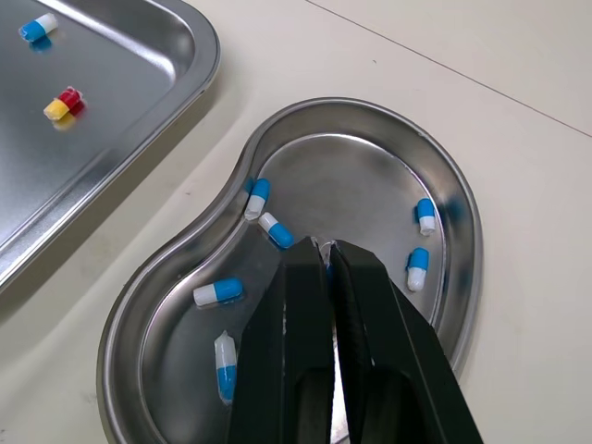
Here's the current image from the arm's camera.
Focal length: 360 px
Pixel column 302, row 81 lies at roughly 21.7 cm from the camera.
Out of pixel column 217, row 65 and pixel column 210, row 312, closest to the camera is pixel column 210, row 312.
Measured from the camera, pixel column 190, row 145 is 18.7 cm away.
